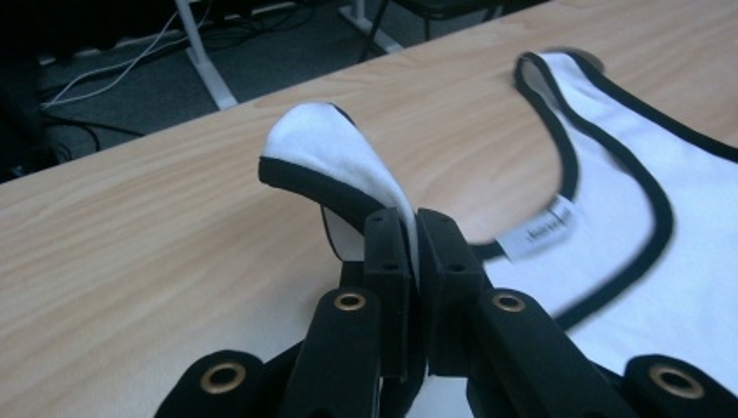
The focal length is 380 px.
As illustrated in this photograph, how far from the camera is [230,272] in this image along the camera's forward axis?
6.96 inches

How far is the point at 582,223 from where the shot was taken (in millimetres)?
195

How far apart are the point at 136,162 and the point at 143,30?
182.2 centimetres

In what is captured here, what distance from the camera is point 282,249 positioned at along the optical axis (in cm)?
18.5

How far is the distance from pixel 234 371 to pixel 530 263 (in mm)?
157

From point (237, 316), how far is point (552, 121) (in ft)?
0.73

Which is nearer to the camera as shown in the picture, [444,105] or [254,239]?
[254,239]

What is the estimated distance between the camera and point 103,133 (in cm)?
131.0

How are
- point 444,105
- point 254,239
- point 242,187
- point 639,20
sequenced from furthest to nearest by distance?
point 639,20 → point 444,105 → point 242,187 → point 254,239

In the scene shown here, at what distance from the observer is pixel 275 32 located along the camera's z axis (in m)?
1.75

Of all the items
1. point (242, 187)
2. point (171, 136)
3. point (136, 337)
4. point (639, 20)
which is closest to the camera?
point (136, 337)

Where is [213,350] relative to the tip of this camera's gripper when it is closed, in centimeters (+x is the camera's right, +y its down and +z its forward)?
(-7.3, 5.0, 4.0)

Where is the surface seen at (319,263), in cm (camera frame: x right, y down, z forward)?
(-2.4, 2.6, 18.0)

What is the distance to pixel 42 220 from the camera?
194mm

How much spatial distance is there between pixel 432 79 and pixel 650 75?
0.17m

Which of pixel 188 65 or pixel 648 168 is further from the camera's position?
pixel 188 65

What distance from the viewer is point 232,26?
5.827 feet

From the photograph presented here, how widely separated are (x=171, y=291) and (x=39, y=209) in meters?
0.10

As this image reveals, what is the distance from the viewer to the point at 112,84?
1488 mm

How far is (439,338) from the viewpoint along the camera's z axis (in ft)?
0.25

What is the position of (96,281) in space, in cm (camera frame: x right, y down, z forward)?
(-12.6, 3.3, 17.3)

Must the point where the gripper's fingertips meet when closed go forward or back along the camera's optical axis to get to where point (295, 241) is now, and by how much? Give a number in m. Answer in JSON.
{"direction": "forward", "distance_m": 0.075}

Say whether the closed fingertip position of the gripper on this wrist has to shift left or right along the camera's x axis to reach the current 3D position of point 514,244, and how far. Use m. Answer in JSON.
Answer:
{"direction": "right", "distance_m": 0.063}

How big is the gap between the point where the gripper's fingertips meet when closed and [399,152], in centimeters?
12.4

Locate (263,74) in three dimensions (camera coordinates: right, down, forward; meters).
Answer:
(-0.431, -0.553, 1.539)

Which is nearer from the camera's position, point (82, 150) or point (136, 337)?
point (136, 337)
